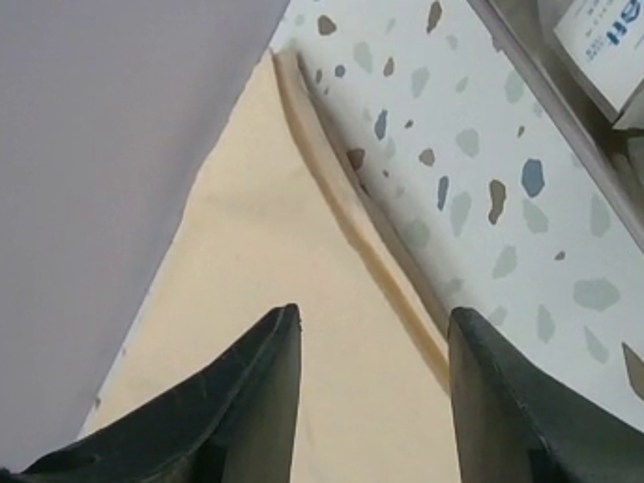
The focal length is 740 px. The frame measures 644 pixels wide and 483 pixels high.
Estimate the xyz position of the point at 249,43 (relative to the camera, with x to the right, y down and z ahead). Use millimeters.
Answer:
(-44, -123, 463)

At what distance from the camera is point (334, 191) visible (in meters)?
0.366

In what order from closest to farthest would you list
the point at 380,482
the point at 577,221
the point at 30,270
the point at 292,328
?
1. the point at 292,328
2. the point at 577,221
3. the point at 380,482
4. the point at 30,270

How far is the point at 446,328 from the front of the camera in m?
0.329

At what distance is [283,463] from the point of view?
124 millimetres

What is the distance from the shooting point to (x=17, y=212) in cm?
51.0

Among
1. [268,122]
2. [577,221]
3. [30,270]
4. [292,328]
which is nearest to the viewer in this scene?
[292,328]

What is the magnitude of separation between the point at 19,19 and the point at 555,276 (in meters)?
0.301

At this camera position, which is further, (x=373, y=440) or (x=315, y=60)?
(x=315, y=60)

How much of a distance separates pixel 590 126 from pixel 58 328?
523 millimetres

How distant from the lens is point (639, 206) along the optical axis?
21.2cm

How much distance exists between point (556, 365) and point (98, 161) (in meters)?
0.336

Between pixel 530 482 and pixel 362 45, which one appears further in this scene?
pixel 362 45

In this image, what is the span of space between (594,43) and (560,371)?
0.423 feet

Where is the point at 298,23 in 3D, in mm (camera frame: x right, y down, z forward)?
(-13, -129, 436)

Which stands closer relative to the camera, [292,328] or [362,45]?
[292,328]

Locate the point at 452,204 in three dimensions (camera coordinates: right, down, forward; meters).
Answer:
(0.060, -0.017, 0.336)

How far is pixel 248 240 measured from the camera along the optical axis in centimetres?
48.0

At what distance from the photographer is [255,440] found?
0.096 metres

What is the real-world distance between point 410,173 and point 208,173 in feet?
0.607

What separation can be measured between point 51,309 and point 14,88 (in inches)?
9.39

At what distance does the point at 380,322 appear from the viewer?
37.2cm

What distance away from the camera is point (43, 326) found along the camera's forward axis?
0.628m
